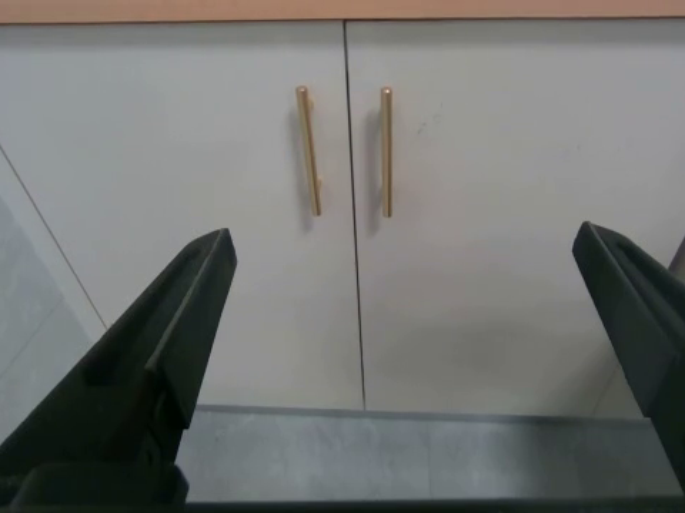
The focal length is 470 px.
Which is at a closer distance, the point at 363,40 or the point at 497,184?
the point at 363,40

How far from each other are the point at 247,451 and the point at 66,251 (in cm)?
47.8

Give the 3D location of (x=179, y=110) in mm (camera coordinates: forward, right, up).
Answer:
(459, -156, 140)

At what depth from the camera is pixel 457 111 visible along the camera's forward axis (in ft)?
1.46

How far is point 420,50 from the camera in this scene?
16.07 inches

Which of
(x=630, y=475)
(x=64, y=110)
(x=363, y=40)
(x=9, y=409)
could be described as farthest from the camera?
(x=630, y=475)

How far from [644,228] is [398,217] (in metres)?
0.29

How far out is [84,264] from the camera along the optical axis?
1.962 feet

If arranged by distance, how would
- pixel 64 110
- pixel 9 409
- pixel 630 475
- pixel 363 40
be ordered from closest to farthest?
1. pixel 363 40
2. pixel 64 110
3. pixel 9 409
4. pixel 630 475

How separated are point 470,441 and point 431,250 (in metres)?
0.47

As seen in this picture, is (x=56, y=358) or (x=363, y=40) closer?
(x=363, y=40)

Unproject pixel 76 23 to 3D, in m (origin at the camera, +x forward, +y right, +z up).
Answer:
(0.414, -0.226, 0.199)

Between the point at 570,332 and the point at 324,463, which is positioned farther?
the point at 324,463

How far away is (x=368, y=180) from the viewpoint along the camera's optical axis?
1.649ft

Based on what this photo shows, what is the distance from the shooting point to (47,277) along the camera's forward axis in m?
0.62

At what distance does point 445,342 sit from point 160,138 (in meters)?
0.46

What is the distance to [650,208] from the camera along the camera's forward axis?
508mm

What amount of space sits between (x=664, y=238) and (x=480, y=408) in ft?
1.32

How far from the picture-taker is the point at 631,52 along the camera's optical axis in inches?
15.64

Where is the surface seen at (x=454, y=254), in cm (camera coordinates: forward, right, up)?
(56.4, 13.7, 0.3)

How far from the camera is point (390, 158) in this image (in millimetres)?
461

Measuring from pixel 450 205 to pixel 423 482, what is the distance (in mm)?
533

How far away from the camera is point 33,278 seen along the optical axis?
1.991ft
